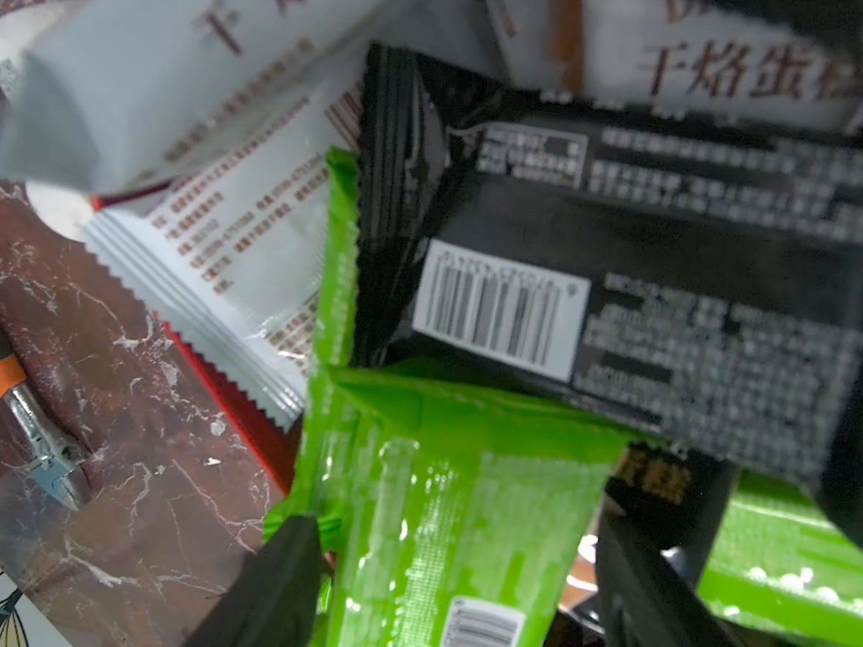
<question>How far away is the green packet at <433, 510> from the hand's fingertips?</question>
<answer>1.5 centimetres.</answer>
